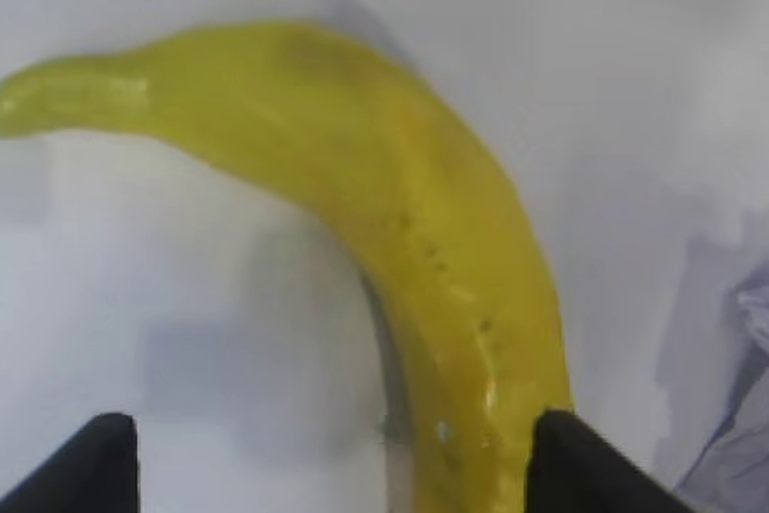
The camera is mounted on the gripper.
Counting only the direction the gripper points, the banana at column 287, row 105 is ahead of the jaw tips by 5 cm.
In the gripper's camera frame, the direction toward the banana at column 287, row 105 is up.
